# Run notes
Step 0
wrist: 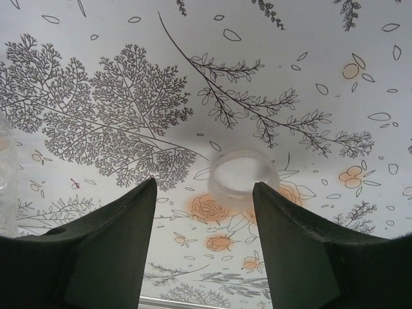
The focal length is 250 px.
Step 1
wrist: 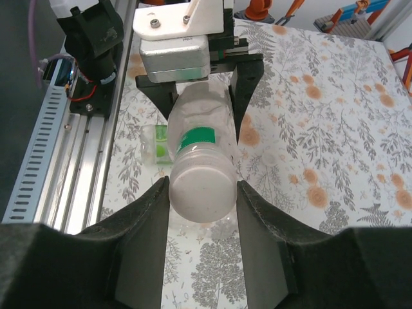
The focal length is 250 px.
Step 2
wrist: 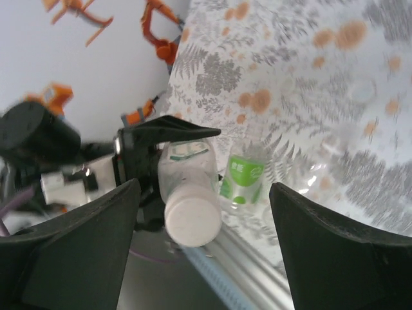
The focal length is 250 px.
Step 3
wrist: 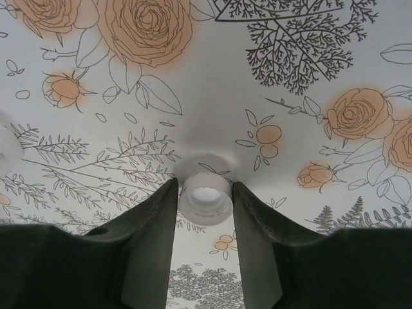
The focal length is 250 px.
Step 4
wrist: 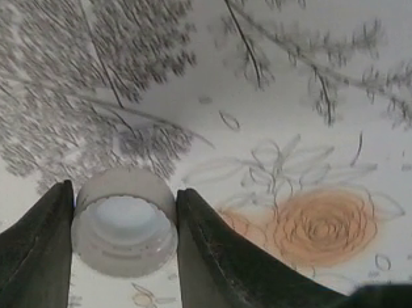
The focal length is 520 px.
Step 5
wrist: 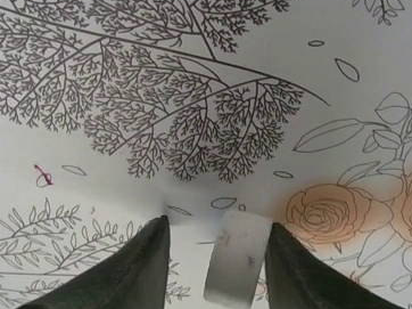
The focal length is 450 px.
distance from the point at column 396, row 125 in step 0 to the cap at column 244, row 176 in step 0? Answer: 0.086 m
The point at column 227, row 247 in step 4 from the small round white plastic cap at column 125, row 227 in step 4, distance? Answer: 0.048 m
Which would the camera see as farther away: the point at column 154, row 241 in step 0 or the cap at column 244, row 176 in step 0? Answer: the point at column 154, row 241 in step 0
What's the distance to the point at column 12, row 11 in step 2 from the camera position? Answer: 0.548 m
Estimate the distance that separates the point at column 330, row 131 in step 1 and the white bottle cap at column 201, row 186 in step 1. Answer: 0.499 m
